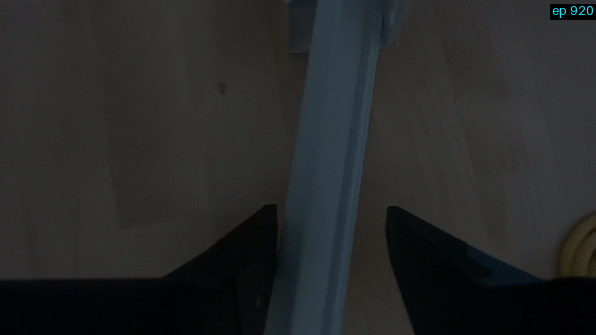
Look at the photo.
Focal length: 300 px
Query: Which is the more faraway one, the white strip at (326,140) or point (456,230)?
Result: point (456,230)
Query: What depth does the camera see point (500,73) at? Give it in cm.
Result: 15.8
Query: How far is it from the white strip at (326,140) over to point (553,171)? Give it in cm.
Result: 13.1
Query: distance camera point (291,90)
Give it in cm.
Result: 15.4
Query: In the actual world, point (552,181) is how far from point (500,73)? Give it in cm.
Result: 6.2
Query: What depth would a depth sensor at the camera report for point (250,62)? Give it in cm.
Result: 15.5
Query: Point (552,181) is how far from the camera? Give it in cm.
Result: 15.4
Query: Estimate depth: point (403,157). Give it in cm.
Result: 15.2
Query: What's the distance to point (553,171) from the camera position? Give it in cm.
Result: 15.4
